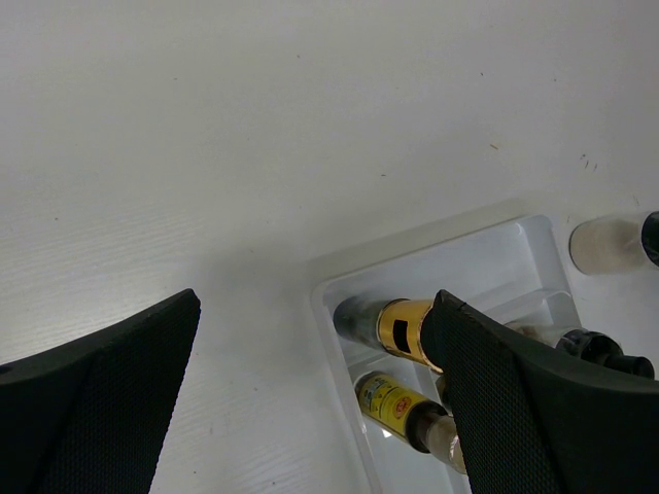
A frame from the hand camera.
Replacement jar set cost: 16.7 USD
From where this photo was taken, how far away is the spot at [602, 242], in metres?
around 0.446 m
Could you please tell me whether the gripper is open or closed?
The gripper is open.
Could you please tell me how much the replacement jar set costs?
16.7 USD
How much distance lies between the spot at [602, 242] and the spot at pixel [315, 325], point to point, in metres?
around 0.333 m
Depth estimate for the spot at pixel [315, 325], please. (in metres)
around 0.387 m
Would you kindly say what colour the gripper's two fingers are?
Black
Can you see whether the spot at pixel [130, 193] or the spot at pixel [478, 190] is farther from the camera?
the spot at pixel [478, 190]
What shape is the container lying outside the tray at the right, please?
Roughly cylindrical
